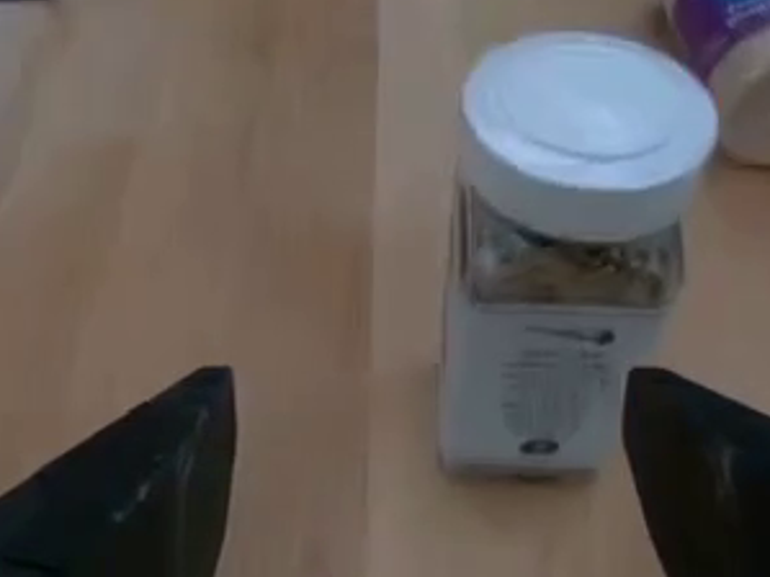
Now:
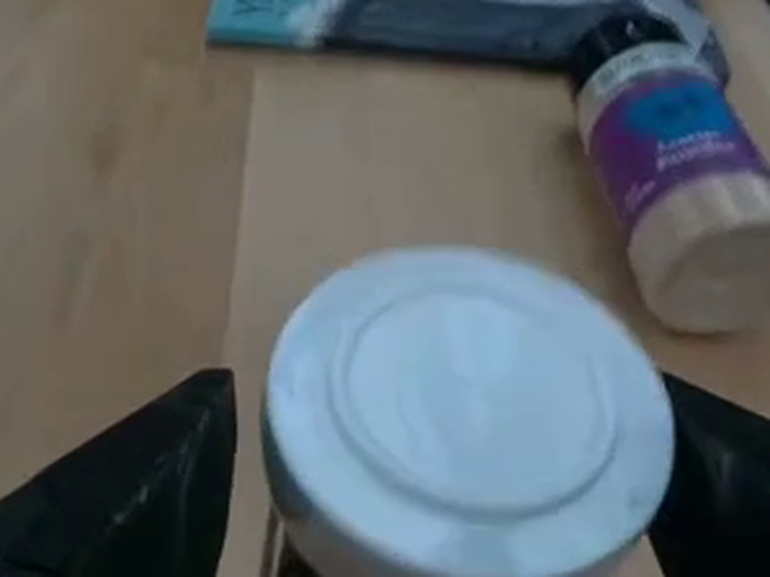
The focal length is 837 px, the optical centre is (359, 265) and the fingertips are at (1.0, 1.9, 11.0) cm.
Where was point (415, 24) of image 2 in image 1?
out of view
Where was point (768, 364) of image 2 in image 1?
out of view
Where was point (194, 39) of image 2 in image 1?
out of view
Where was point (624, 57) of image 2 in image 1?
out of view
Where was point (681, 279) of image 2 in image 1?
[748, 116]
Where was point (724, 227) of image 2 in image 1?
out of view
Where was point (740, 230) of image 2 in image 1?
out of view
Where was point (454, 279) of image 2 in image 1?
[572, 48]
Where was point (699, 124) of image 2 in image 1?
out of view
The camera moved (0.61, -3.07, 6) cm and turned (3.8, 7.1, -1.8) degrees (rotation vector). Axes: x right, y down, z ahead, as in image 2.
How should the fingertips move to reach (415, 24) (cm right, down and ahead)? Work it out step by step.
Same point in image 1: out of view, so can't triangulate
Depth ≈ 34.9 cm
Right of the camera = (x - centre x) * depth / focal length = (415 - 359) * 34.9 / 837 = 2.3 cm
Down from the camera = (y - centre y) * depth / focal length = (24 - 265) * 34.9 / 837 = -10.0 cm
Offset = (right, down, depth) - fingertips = (2.3, -10.0, 34.9) - (1.0, 1.9, 11.0) = (1.3, -11.9, 23.9) cm
Between the fingers? no
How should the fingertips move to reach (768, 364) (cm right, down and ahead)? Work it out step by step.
Same point in image 1: out of view, so can't triangulate
Depth ≈ 24.0 cm
Right of the camera = (x - centre x) * depth / focal length = (768 - 359) * 24.0 / 837 = 11.7 cm
Down from the camera = (y - centre y) * depth / focal length = (364 - 265) * 24.0 / 837 = 2.8 cm
Offset = (right, down, depth) - fingertips = (11.7, 2.8, 24.0) - (1.0, 1.9, 11.0) = (10.7, 0.9, 13.0) cm
Between the fingers? no
